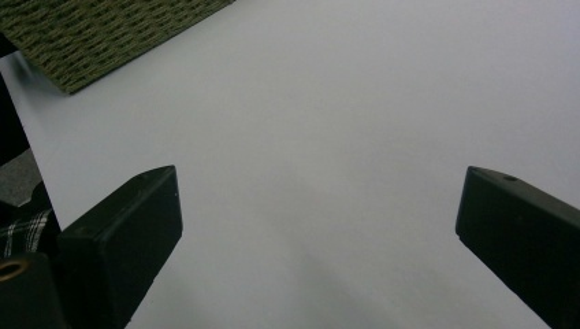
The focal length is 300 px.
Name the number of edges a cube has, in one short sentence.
A cube has twelve edges.
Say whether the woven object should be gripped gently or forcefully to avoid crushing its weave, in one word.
Gently
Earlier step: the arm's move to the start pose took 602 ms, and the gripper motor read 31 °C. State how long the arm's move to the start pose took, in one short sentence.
The move to the start pose took 602 ms.
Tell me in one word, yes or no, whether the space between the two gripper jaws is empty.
Yes
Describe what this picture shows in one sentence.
Two dark gripper jaws are held open over a mostly bare, pale surface, with part of a woven olive-brown object at the top left.
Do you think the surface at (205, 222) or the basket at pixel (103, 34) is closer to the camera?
the surface at (205, 222)
